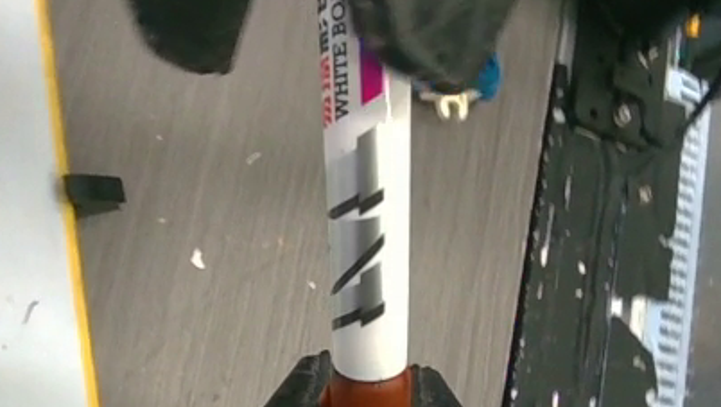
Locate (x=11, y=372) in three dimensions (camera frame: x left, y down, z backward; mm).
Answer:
(143, 69, -314)

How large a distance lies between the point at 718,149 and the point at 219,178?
1.179 feet

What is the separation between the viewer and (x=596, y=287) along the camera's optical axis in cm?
49.1

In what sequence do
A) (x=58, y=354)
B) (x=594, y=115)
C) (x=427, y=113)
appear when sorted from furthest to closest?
1. (x=594, y=115)
2. (x=427, y=113)
3. (x=58, y=354)

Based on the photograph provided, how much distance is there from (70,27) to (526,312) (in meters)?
0.302

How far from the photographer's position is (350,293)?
0.306 ft

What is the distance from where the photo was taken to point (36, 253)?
1.125 ft

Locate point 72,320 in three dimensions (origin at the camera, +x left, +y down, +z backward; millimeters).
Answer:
(131, 54, -352)

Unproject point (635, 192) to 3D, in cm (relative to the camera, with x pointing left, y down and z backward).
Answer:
(-18.5, -0.6, -51.9)

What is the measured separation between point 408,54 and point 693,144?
0.527 m

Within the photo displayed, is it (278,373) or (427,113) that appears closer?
(278,373)

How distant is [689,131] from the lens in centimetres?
54.9

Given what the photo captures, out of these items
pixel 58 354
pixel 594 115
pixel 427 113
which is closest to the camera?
pixel 58 354

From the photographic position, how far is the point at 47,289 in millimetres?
344

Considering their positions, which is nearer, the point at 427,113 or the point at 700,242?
the point at 427,113

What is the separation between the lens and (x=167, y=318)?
39.5 centimetres

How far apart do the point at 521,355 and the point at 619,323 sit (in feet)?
0.252

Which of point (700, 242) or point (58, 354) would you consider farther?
point (700, 242)

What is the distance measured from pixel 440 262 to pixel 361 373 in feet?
1.195

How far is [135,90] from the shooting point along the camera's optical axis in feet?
1.378

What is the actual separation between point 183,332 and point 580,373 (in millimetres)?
243

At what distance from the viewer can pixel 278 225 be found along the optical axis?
0.429 metres

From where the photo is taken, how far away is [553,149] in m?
0.506
